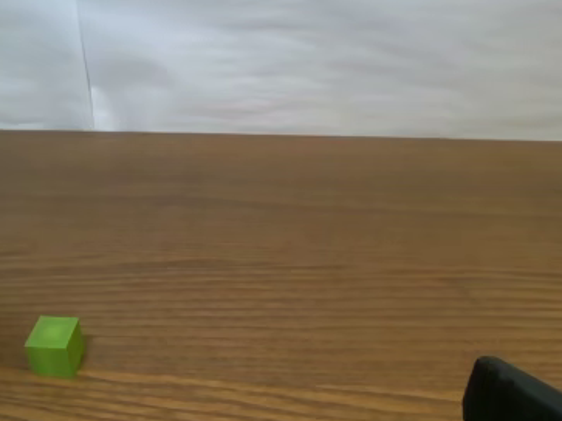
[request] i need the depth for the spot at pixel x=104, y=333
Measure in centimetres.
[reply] 33.4 centimetres.
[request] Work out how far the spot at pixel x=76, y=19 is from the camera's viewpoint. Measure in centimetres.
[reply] 56.0 centimetres.
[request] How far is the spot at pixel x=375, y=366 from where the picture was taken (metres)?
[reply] 0.327 metres.
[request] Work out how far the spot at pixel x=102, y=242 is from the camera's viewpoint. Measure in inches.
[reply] 16.7 inches.
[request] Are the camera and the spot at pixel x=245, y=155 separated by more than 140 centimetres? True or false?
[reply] False.
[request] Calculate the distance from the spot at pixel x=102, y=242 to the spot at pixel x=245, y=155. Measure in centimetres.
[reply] 21.1 centimetres.
